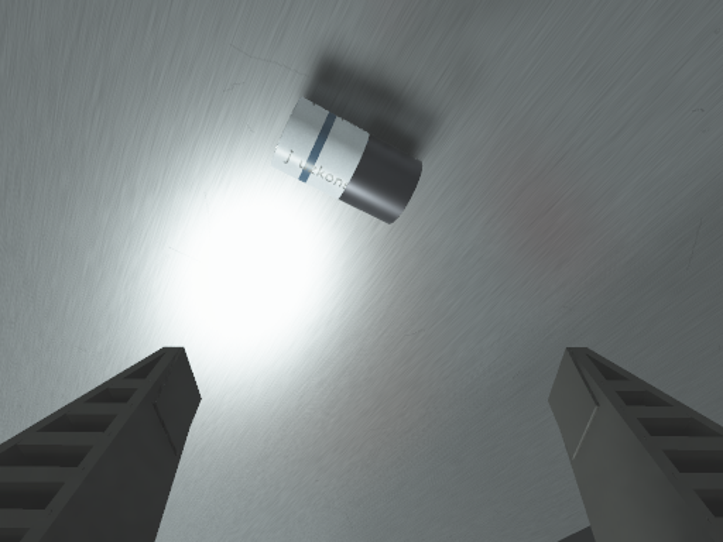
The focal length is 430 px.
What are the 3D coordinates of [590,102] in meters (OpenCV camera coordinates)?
(0.102, -0.075, 0.192)

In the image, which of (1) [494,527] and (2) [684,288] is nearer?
(2) [684,288]

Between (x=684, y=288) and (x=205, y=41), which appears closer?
(x=205, y=41)

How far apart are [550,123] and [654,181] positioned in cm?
6.3

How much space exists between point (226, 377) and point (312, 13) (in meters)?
0.241

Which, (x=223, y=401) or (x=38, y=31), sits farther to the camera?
(x=223, y=401)

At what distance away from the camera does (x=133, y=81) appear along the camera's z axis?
19.8 centimetres

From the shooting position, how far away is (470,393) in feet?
1.006

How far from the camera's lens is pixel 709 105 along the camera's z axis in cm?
18.9

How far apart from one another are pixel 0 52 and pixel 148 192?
0.273 feet

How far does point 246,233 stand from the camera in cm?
24.2

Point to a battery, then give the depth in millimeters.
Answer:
(346, 163), 181 millimeters

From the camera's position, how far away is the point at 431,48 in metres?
0.183

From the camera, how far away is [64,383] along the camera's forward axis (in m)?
0.328

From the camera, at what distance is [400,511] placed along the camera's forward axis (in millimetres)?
409

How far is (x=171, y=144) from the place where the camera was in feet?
0.704

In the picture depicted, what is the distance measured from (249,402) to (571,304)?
23.7 cm

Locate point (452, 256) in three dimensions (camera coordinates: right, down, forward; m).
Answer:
(0.051, -0.008, 0.242)
